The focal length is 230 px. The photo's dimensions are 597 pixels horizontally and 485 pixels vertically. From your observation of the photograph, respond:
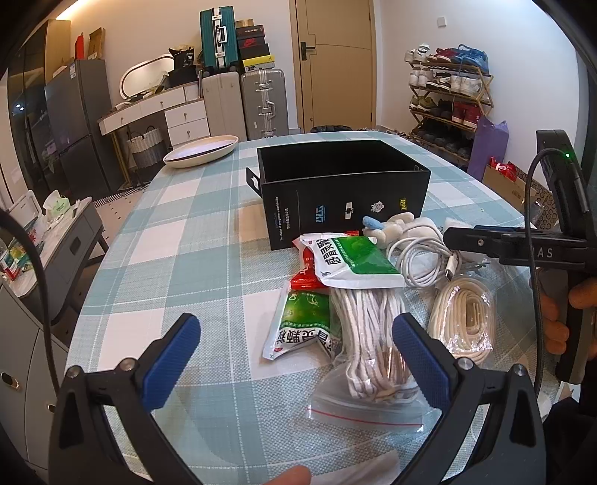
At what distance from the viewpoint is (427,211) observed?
27.9 cm

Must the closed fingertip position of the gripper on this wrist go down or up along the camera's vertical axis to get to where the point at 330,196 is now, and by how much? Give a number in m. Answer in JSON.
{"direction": "up", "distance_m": 0.082}

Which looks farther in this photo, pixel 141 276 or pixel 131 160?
pixel 131 160

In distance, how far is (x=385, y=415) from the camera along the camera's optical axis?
0.104 m

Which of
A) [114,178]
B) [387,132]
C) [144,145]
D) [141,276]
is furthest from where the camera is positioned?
[387,132]

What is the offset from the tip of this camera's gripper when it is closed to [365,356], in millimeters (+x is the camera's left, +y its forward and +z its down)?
(-37, -21, 23)

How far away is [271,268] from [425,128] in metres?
1.891

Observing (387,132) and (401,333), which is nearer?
(401,333)

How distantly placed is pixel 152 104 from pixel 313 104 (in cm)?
158.7

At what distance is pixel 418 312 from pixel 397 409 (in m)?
0.086

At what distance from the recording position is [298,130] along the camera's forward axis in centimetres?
223.8

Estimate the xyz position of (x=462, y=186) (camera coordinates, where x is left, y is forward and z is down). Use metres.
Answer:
(-0.317, 0.345, -0.119)

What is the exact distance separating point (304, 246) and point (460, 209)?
0.263 meters

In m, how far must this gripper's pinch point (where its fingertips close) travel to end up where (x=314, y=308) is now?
0.039

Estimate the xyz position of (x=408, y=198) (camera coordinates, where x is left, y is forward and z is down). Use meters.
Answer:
(-0.119, 0.221, -0.053)

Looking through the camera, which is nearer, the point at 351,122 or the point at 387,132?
the point at 387,132

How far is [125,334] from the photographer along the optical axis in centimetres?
15.5

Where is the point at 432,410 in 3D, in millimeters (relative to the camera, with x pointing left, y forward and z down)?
(-89, 103, 107)

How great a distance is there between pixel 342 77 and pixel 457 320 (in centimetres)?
260.3

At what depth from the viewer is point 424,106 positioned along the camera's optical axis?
128.7 cm

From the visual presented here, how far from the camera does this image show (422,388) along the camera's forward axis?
69 millimetres

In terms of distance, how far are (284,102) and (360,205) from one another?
1.783 meters

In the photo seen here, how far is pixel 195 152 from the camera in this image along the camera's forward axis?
53.0 cm

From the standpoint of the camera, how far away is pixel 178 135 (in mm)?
1545

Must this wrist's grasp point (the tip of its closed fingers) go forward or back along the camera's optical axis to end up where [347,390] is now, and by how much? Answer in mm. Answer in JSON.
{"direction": "back", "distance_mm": 32}

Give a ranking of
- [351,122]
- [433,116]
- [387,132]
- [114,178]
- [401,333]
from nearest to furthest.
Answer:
[401,333] → [433,116] → [114,178] → [387,132] → [351,122]

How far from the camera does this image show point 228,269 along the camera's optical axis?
0.709 ft
